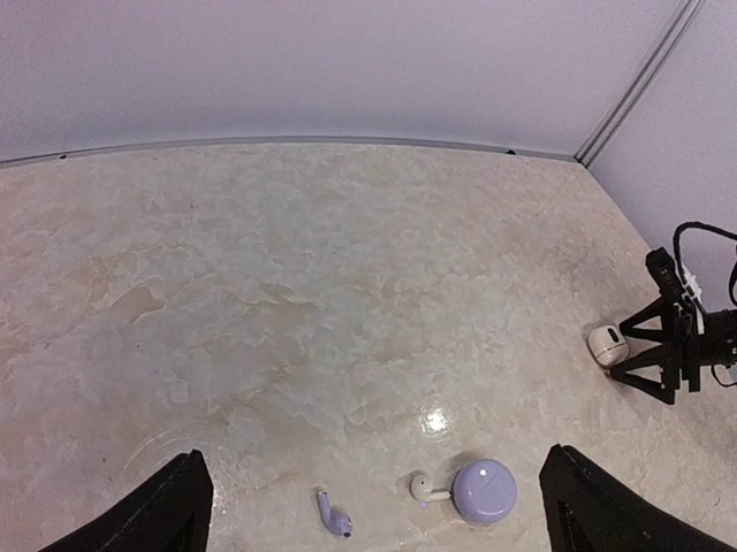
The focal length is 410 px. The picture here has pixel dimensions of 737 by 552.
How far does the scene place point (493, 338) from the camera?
36.5 centimetres

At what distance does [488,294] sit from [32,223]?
1.460 ft

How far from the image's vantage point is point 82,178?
323 millimetres

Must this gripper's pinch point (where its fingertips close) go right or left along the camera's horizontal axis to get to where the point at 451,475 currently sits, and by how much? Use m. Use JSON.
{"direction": "right", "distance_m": 0.059}

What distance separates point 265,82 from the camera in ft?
1.364

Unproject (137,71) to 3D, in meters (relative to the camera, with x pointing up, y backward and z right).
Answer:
(0.212, -0.337, -0.240)

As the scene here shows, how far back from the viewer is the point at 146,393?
23.8 cm

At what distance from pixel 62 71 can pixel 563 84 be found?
71.2cm

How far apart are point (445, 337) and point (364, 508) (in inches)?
6.45

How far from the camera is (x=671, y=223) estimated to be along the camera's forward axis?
0.635 m

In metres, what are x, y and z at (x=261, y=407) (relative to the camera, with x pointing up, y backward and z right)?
(-0.089, -0.261, -0.073)

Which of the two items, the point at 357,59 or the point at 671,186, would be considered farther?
the point at 671,186

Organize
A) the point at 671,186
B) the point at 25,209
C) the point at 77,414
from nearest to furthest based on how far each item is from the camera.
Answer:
the point at 77,414, the point at 25,209, the point at 671,186

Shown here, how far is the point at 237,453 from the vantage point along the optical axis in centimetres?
23.6

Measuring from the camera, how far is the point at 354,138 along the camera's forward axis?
0.521 meters

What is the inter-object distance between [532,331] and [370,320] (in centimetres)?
17.4

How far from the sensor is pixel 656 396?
0.329m

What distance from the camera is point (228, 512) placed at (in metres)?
0.210

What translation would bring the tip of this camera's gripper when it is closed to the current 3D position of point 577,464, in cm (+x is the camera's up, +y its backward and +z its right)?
(0.8, 1.6, 4.6)

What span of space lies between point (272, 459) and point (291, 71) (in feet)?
1.296

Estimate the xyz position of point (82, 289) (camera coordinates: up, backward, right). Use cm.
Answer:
(-1.0, -26.2, -22.3)

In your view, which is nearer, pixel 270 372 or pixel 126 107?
pixel 270 372

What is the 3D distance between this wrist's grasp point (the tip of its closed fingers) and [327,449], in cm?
17.8

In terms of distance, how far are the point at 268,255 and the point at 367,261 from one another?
0.296 feet

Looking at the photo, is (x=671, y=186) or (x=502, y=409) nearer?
(x=502, y=409)

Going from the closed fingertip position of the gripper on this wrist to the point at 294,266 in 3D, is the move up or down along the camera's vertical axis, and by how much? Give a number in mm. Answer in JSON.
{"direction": "up", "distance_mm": 60}

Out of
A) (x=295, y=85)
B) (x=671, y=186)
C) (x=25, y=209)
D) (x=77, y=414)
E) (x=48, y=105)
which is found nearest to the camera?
(x=77, y=414)
